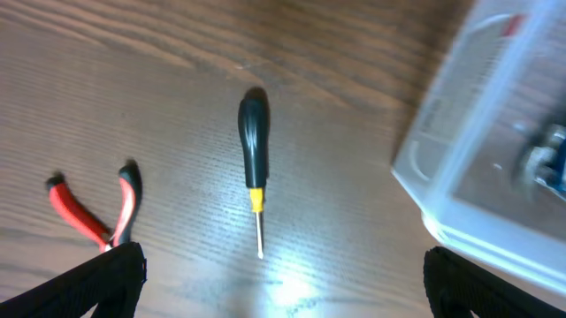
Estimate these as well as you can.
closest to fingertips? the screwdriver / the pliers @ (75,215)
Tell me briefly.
Looks like the screwdriver.

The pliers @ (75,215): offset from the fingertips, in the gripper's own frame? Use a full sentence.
Move the gripper 19.3 cm left, 9.0 cm down and 14.2 cm forward.

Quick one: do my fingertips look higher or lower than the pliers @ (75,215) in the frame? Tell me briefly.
The fingertips are lower in the frame.

